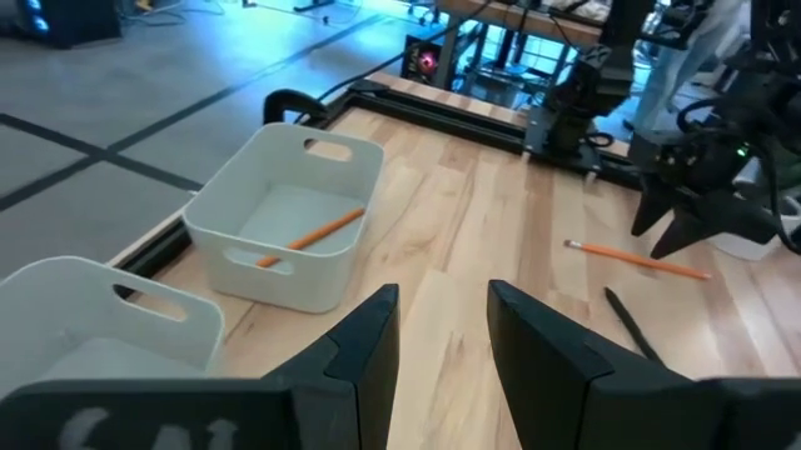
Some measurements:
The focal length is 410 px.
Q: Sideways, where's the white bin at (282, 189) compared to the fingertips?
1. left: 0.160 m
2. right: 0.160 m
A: 1
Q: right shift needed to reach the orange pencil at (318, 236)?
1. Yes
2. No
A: 2
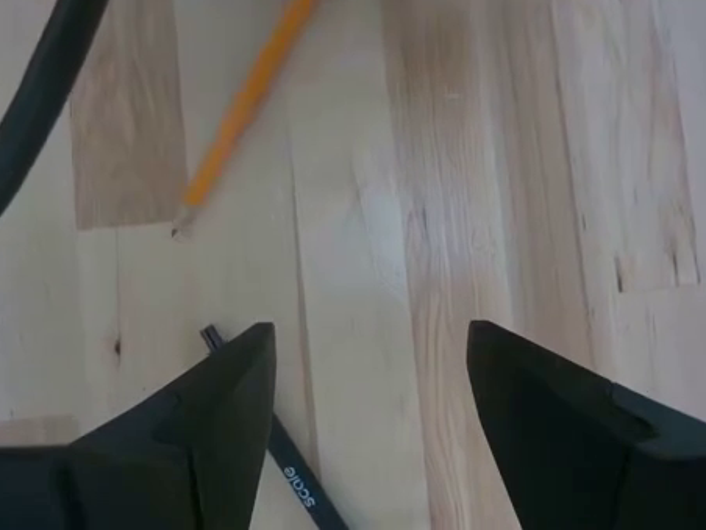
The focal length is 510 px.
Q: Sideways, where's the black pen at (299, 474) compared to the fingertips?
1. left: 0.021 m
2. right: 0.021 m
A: 1
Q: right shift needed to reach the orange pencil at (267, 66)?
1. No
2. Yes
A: 1
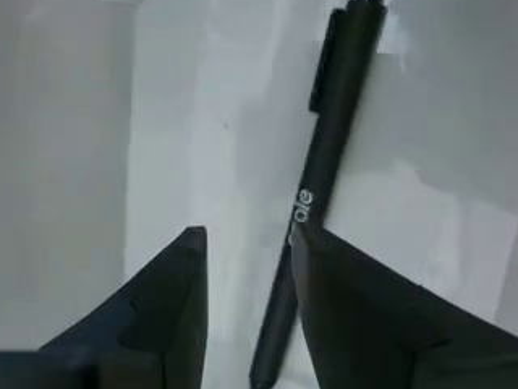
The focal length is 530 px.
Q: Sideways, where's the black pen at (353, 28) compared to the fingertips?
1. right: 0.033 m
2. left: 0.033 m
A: 1
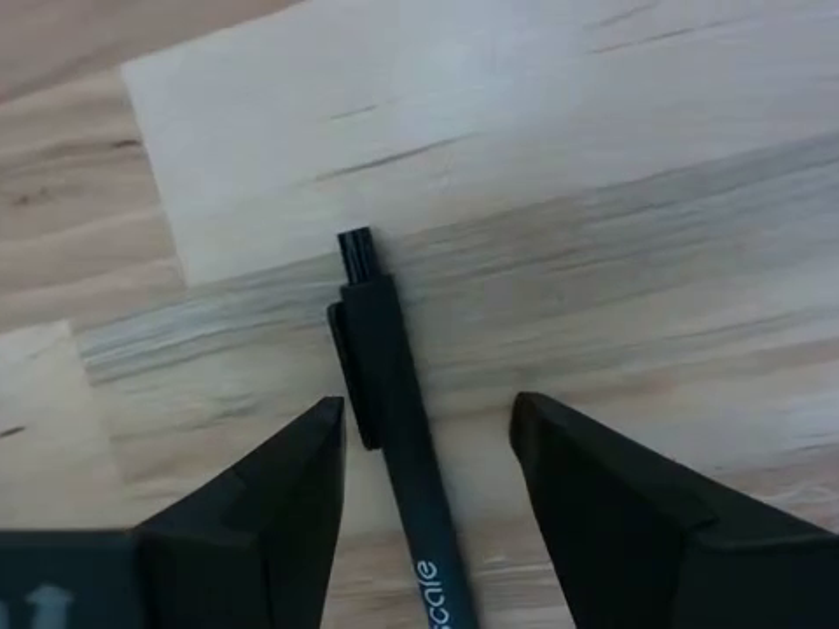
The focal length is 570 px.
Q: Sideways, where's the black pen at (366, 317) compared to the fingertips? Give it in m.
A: left: 0.012 m
